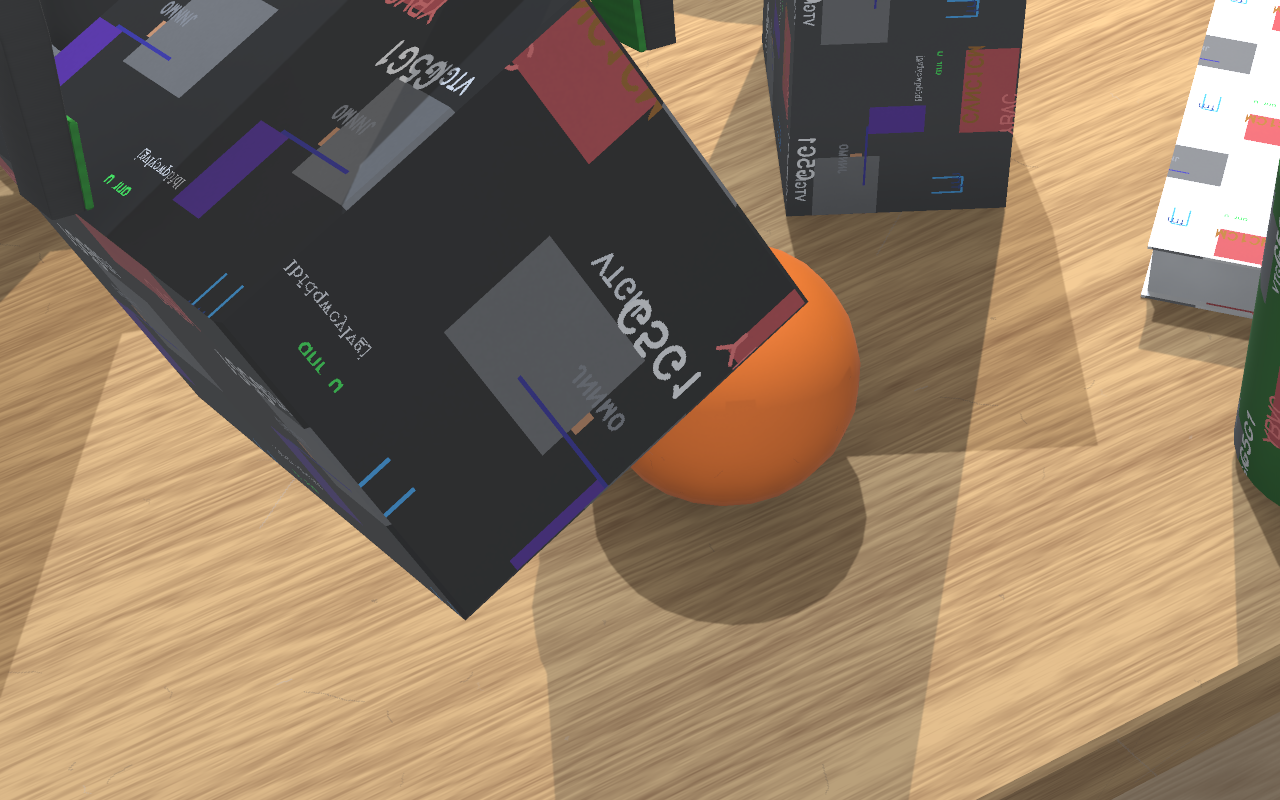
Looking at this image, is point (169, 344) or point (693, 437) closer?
point (169, 344)

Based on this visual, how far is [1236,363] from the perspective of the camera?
1.11 m

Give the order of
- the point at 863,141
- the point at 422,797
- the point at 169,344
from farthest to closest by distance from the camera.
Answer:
the point at 863,141 > the point at 422,797 > the point at 169,344

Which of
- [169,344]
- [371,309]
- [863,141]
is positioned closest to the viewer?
[371,309]

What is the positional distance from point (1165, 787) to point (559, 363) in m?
1.23

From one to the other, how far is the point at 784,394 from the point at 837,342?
0.02 metres

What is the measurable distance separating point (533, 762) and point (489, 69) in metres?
0.45

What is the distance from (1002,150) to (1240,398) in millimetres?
116

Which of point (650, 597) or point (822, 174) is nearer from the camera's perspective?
point (650, 597)

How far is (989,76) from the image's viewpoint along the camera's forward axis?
1.11 m

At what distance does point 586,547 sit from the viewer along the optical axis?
1.06m

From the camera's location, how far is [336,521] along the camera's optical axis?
1.06m

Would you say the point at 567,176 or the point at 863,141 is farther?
the point at 863,141

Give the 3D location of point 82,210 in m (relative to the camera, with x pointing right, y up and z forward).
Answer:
(-0.087, 0.030, 0.606)

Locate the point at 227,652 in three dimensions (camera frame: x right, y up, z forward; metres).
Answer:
(-0.110, -0.067, 1.028)

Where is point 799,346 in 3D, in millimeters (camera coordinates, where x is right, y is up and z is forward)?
(42, 14, 1025)

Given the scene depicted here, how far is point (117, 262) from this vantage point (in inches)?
24.59

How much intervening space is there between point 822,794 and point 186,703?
169mm

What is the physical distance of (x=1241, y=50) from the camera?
1172mm

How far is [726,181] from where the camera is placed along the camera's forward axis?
1160 mm

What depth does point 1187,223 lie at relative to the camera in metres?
1.12

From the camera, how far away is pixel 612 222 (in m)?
0.59

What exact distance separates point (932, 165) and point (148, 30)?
0.51 meters
